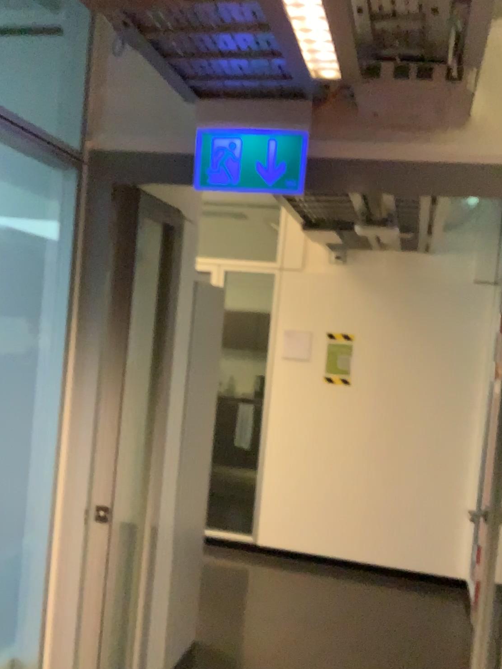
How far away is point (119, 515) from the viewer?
8.44 feet

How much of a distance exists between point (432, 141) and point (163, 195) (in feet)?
4.07

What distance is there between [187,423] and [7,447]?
57.9 inches

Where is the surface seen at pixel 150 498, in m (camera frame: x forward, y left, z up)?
(2.68, 0.37, -0.61)

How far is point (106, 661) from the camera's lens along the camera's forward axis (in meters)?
2.50

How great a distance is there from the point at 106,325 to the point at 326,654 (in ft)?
7.90

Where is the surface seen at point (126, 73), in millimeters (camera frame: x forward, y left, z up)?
(2166, 367, 768)

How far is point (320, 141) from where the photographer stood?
2.03m

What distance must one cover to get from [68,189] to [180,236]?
3.16 feet

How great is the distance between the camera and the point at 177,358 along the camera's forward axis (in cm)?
319

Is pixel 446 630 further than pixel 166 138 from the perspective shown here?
Yes

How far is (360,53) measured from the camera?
1.58 meters

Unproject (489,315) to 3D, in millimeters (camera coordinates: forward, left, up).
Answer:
(4820, -1565, 127)

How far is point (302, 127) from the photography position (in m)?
2.02

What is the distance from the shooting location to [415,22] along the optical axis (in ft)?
4.79

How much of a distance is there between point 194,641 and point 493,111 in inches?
119

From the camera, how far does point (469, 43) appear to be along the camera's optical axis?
4.92ft

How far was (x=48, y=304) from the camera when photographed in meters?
2.19

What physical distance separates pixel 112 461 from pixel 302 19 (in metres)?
1.66
